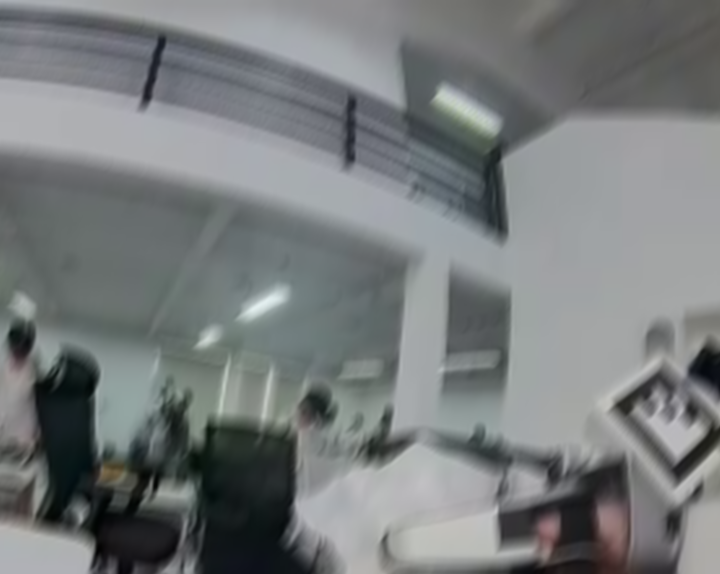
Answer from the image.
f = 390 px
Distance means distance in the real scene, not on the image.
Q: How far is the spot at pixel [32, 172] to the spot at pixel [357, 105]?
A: ~2.57 metres
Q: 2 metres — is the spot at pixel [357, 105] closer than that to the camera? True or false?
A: False
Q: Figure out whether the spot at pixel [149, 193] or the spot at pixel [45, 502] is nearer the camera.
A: The spot at pixel [45, 502]
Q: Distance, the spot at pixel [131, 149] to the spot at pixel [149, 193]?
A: ~0.65 metres
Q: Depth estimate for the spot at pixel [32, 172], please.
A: ~2.19 metres
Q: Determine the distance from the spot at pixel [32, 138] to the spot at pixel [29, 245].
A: ~2.13 metres
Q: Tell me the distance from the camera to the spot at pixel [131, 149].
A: ~2.05 metres
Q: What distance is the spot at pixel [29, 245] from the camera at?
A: ~3.15 metres
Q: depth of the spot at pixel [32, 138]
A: ~1.73 metres
